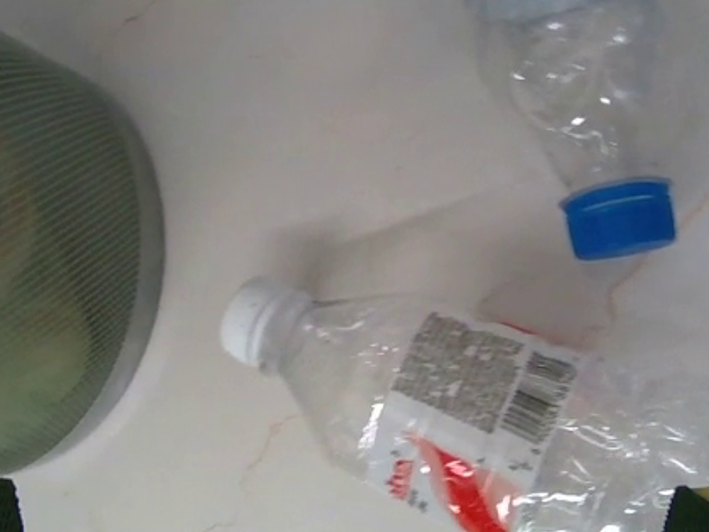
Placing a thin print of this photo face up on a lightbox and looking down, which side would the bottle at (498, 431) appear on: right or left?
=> Right
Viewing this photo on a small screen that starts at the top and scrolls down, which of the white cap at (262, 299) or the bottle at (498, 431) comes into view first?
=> The white cap
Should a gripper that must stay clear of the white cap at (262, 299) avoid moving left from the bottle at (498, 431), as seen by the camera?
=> Yes
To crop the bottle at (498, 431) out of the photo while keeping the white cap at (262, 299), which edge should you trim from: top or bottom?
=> Bottom
